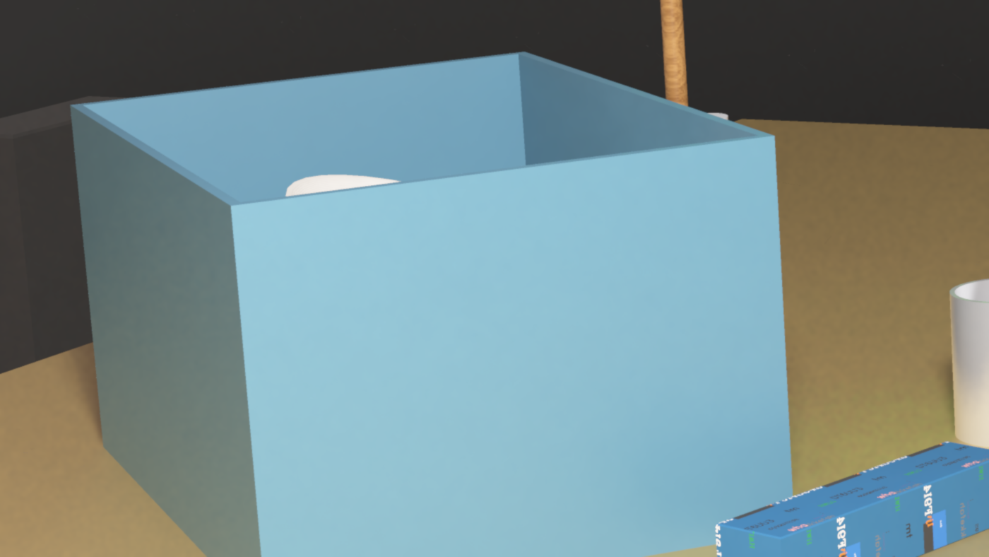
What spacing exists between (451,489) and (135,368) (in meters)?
0.295

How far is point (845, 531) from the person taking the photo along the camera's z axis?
5.469 feet

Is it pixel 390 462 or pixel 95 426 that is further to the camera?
pixel 95 426

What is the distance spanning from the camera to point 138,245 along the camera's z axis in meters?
1.867

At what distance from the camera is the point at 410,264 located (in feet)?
5.486

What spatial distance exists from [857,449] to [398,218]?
39.5 centimetres

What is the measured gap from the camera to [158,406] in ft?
6.142

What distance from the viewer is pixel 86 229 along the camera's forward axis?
2010mm

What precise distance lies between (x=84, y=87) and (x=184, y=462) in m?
4.806

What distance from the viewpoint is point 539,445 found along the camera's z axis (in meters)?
1.714

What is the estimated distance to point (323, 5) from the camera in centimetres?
600.8

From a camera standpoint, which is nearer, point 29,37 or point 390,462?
point 390,462

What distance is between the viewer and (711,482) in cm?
175.1

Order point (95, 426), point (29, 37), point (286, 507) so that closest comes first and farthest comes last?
point (286, 507)
point (95, 426)
point (29, 37)

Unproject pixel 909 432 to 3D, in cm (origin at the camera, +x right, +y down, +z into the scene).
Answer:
(25.1, 9.3, 195.4)

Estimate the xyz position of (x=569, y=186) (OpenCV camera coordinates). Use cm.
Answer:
(3.9, -4.8, 169.3)

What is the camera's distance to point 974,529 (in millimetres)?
1741

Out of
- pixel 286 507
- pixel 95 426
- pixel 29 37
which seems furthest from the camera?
pixel 29 37

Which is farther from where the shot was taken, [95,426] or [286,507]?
[95,426]

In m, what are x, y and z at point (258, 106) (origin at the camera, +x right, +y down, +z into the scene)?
(-0.149, -0.109, 2.039)

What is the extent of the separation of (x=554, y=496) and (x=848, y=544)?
0.529 ft

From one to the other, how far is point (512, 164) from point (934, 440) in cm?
34.7

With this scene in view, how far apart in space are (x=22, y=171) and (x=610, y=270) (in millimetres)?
2473
